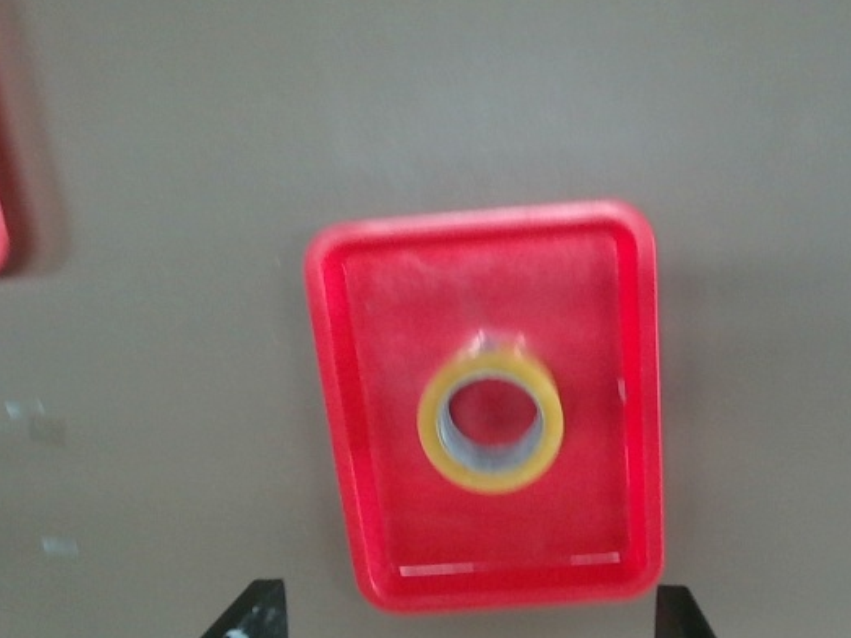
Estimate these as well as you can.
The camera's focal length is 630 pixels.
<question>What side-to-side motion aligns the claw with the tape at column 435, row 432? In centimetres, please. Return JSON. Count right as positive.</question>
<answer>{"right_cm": -5.0}</answer>
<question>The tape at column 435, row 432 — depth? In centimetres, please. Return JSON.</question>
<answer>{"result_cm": 48.7}</answer>
